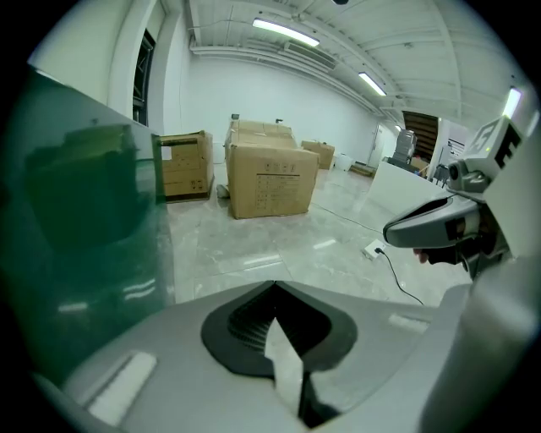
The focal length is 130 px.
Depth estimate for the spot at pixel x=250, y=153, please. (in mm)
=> 612
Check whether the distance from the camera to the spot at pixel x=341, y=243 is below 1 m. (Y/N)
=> Y
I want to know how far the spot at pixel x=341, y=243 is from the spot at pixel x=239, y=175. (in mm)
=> 715
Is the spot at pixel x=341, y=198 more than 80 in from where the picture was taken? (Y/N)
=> N
